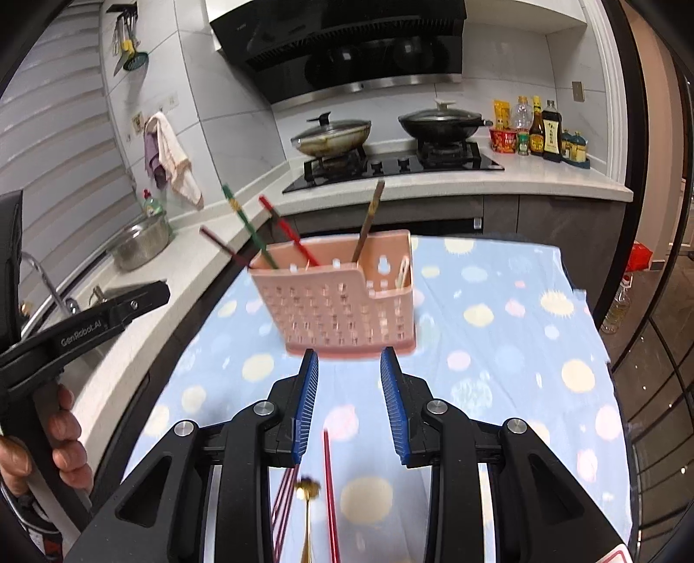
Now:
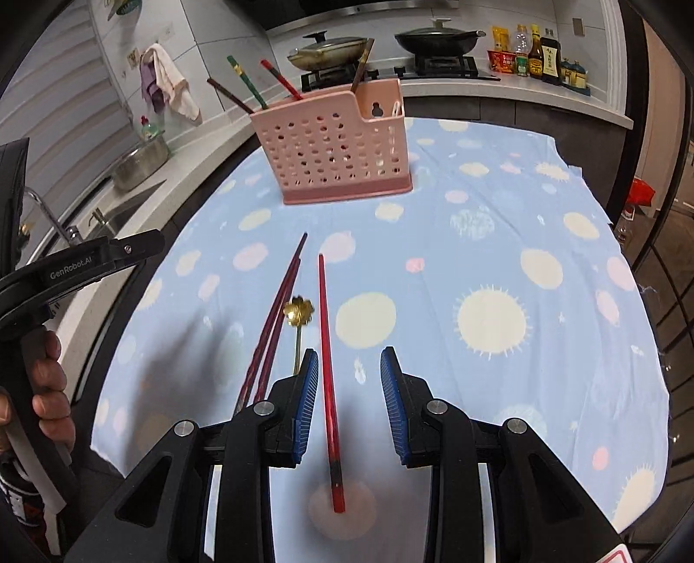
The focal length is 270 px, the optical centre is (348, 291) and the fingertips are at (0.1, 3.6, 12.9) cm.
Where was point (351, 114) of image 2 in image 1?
[357, 288]
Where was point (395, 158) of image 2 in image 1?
[400, 325]
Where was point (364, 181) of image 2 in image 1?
[367, 345]
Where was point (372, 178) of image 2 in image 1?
[376, 343]
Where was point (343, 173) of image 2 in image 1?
[347, 337]
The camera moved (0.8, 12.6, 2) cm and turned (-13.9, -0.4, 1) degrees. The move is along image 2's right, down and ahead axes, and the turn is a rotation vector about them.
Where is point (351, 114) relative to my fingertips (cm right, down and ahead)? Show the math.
Match in image 1: (357, 288)
Lens distortion: too large to triangulate
Depth by eye ≈ 25.2 cm
Right of the camera ≈ 0.3 cm
Down from the camera ≈ -19.7 cm
From the fingertips = (right, down, depth) − fingertips = (0.3, -19.7, 25.2) − (0.1, 3.6, 12.9) = (0.2, -23.3, 12.3) cm
Would closing now pinch that exact spot? no
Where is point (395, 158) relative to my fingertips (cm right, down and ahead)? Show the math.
Match in image 1: (400, 325)
Lens distortion: too large to triangulate
Depth by eye ≈ 30.0 cm
Right of the camera ≈ 5.7 cm
Down from the camera ≈ -16.4 cm
From the fingertips = (right, down, depth) − fingertips = (5.7, -16.4, 30.0) − (0.1, 3.6, 12.9) = (5.6, -20.0, 17.1) cm
Would closing now pinch that exact spot? no
